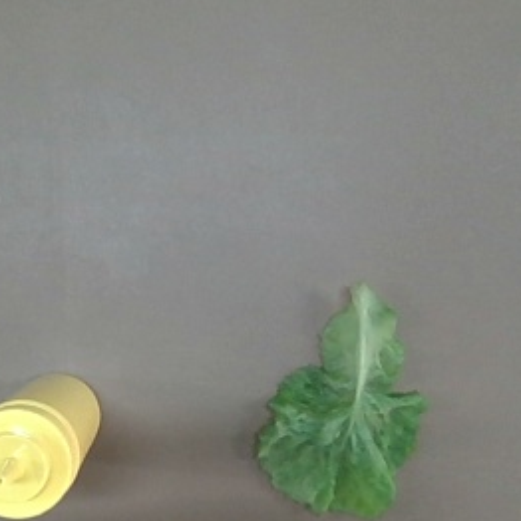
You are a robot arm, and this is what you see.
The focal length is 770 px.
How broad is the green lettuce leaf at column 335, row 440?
10.6 centimetres

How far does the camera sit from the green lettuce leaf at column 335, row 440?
56.3 centimetres

